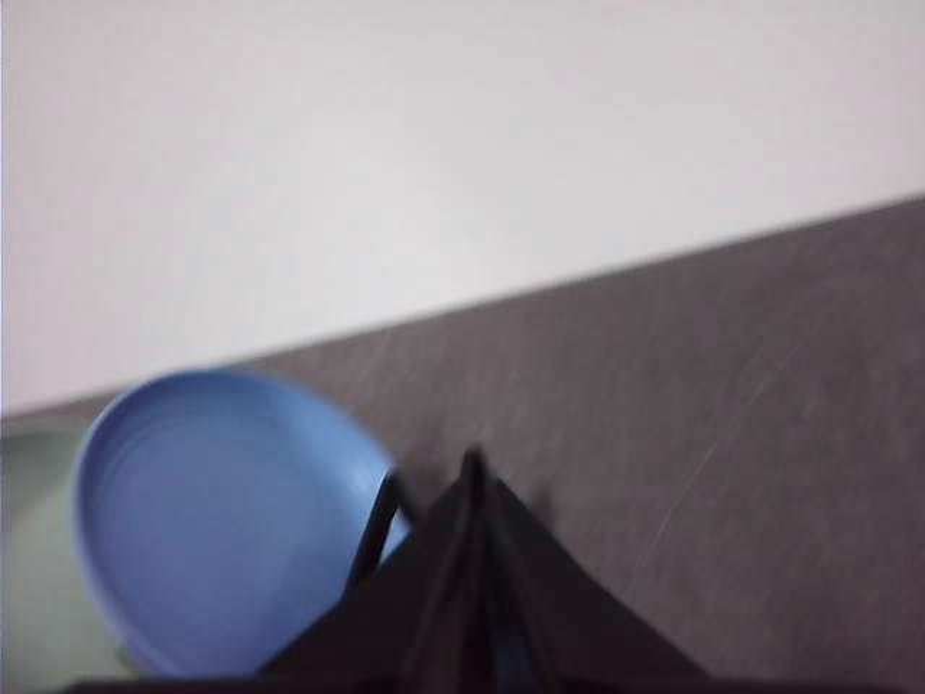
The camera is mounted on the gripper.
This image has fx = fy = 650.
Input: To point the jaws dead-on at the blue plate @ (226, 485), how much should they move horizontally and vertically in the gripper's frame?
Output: 13.5 centimetres left, 12.8 centimetres down.
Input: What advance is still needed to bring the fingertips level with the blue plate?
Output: About 20.0 centimetres.
